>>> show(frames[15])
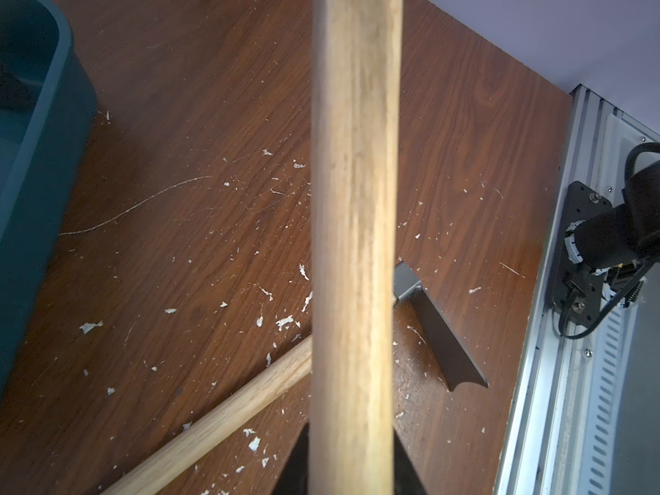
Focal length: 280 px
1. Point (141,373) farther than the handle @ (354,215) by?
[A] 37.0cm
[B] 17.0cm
B
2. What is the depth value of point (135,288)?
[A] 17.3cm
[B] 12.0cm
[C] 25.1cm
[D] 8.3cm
C
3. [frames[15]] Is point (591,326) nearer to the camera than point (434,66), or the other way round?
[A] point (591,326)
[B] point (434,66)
A
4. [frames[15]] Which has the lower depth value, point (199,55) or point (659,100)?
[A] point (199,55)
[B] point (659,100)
A
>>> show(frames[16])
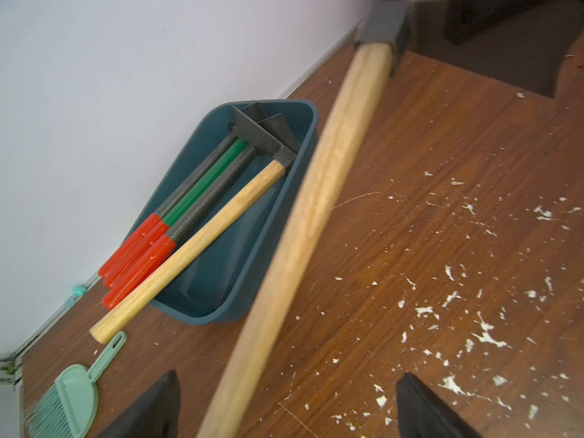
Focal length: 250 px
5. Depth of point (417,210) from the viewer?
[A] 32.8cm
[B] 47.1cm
A
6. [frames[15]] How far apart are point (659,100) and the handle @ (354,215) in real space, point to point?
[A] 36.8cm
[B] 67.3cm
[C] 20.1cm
B
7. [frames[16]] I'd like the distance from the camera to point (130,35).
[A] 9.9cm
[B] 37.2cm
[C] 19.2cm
B
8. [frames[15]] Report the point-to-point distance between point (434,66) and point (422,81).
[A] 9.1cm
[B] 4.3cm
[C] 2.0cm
B
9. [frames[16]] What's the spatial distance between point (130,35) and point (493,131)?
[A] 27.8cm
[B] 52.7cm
B
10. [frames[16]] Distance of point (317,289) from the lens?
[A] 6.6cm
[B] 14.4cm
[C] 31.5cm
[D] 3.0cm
C
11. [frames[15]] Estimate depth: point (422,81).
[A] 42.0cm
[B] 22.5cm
A
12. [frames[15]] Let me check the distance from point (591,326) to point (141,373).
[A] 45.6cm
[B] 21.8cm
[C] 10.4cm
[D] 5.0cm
A
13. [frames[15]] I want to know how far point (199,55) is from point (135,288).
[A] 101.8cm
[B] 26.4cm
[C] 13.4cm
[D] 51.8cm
B
